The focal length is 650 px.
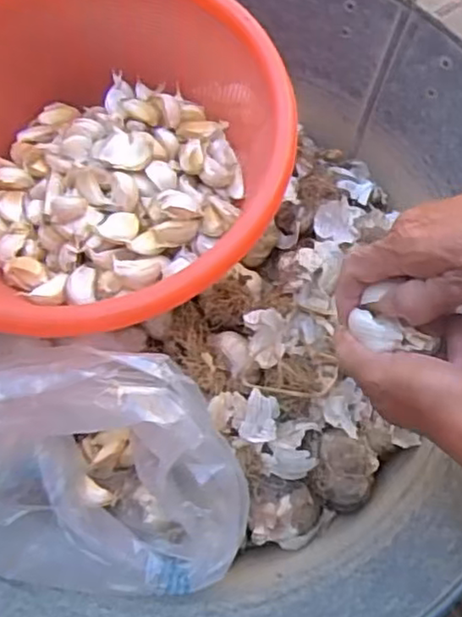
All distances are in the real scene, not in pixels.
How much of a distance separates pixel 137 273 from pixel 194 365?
0.093 metres

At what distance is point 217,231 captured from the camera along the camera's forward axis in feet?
1.869

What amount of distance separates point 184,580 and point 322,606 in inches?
4.19

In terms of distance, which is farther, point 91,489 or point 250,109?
point 250,109

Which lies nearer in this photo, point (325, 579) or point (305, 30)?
point (325, 579)

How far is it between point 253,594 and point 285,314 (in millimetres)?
225

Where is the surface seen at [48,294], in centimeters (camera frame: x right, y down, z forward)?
(-15.8, -1.3, 58.3)

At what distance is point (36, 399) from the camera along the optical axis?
18.25 inches

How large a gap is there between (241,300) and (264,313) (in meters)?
0.049

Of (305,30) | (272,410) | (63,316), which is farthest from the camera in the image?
(305,30)

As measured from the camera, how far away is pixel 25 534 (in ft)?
1.742

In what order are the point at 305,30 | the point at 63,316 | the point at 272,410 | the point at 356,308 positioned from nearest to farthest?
the point at 356,308 → the point at 63,316 → the point at 272,410 → the point at 305,30

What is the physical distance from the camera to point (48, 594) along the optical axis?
1.651ft

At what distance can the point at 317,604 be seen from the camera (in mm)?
470

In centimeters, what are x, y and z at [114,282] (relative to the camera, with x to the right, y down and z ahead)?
(-10.1, -2.4, 57.7)

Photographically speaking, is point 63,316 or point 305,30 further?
point 305,30

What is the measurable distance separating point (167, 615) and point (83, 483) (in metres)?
0.125

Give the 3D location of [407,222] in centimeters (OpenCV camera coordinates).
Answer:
(10.6, -5.2, 37.5)

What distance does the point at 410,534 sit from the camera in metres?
0.479

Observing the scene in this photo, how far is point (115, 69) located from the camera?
0.643 metres

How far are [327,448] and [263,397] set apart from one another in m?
0.069

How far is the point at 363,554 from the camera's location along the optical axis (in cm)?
50.0

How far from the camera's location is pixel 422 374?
0.364 metres
